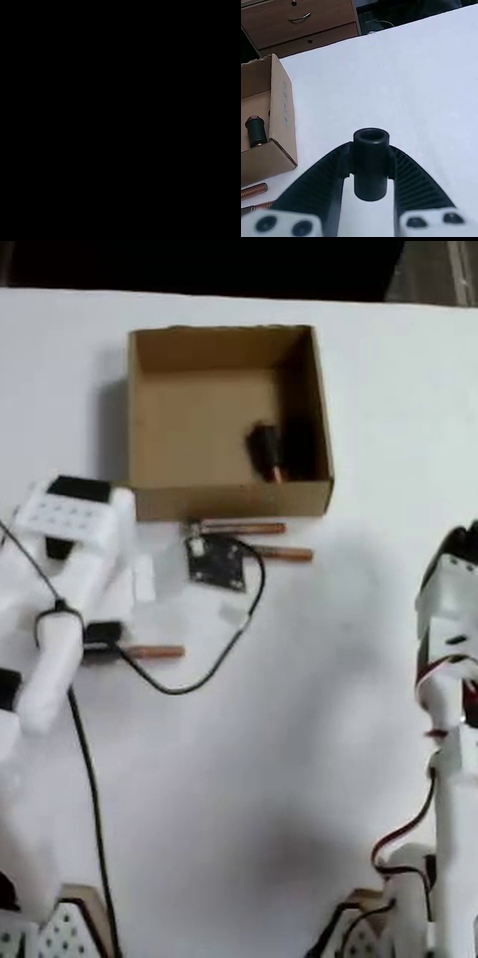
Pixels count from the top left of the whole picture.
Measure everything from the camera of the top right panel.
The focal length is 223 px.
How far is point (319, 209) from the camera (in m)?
0.080
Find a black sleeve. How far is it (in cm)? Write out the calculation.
Position in the image: (371, 163)
Edge pixels: (371, 201), (374, 128)
Span in pixels = √((374 − 371)² + (201 − 128)²) = 73 px
Physical span ≈ 4.3 cm
Depth = focal length × physical span / span in pixels = 223 × 4.3 / 73 = 13.1 cm
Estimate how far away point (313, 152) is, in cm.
23.5
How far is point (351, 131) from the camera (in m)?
0.243
